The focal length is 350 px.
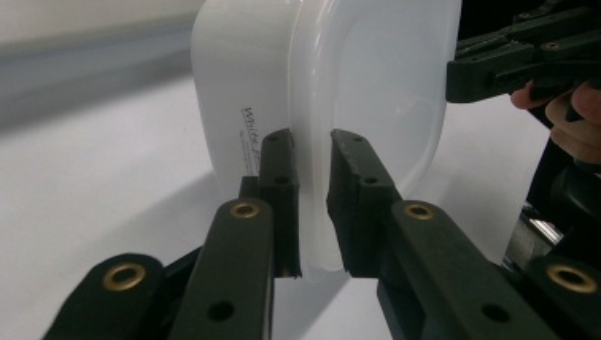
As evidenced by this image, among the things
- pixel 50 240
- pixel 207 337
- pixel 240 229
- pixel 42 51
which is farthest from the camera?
pixel 42 51

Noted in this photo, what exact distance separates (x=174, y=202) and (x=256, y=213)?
0.433ft

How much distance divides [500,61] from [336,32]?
0.11 metres

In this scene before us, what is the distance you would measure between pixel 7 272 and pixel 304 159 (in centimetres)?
13.3

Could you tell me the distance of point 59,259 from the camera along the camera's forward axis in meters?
0.15

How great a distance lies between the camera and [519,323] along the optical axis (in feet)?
0.16

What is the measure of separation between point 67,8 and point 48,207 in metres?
0.13

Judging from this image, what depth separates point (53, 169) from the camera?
0.17 metres

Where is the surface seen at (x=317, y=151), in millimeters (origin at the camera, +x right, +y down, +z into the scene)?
(6, -6, 119)

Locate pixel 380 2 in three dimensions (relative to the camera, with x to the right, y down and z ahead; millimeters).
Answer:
(32, -67, 139)

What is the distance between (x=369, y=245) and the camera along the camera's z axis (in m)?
0.09

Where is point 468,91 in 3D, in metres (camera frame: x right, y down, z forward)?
(0.089, -0.042, 0.186)

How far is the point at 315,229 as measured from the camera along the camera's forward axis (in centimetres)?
12.9

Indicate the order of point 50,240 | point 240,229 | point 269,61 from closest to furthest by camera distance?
1. point 240,229
2. point 269,61
3. point 50,240

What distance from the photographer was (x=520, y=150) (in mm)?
420

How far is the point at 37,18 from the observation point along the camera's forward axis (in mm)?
196

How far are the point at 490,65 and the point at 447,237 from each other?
14.6 cm

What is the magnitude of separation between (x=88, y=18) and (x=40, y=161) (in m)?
0.10

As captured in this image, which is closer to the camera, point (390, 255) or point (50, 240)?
point (390, 255)

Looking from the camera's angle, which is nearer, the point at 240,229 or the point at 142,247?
the point at 240,229

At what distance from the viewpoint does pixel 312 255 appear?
0.448 feet

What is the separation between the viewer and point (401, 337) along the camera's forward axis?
0.239 ft

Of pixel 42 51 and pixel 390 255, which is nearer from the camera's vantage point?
pixel 390 255
